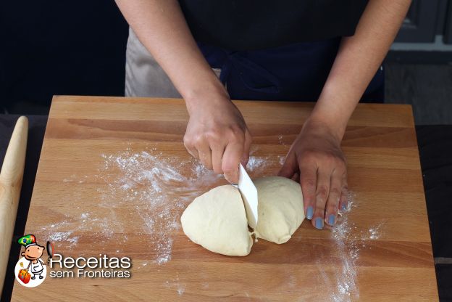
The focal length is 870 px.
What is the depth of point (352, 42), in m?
1.521
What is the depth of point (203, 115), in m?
1.404
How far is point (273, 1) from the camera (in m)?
1.428
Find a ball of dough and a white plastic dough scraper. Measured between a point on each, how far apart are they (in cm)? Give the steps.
Ball of dough: pixel (219, 222), depth ≈ 139.3 cm
White plastic dough scraper: pixel (248, 196), depth ≈ 138.2 cm
Gap in the image plane ≈ 6.2 cm
Depth gap = 139.3 - 138.2 = 1.1 cm
Distance = sqrt(gap in the image plane^2 + depth gap^2) = sqrt(6.2^2 + 1.1^2) = 6.3 cm
